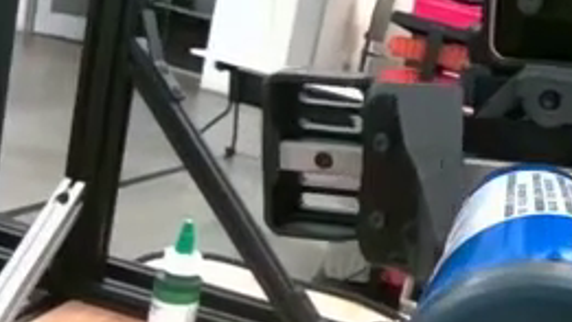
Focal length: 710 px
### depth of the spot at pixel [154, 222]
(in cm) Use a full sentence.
From the viewpoint of this photo, the spot at pixel [154, 222] is 306.3cm away.

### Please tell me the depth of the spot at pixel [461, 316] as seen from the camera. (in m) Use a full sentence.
From the viewpoint of this photo, the spot at pixel [461, 316] is 0.074m away.

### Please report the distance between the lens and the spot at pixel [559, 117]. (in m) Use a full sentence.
The z-distance from the camera to the spot at pixel [559, 117] is 0.209m.

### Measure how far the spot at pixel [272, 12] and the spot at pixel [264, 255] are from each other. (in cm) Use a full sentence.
The distance separating the spot at pixel [272, 12] and the spot at pixel [264, 255] is roughly 456.6cm.

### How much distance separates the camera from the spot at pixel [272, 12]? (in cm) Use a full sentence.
Looking through the camera, the spot at pixel [272, 12] is about 504.5cm away.

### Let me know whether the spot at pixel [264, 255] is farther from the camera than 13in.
Yes.

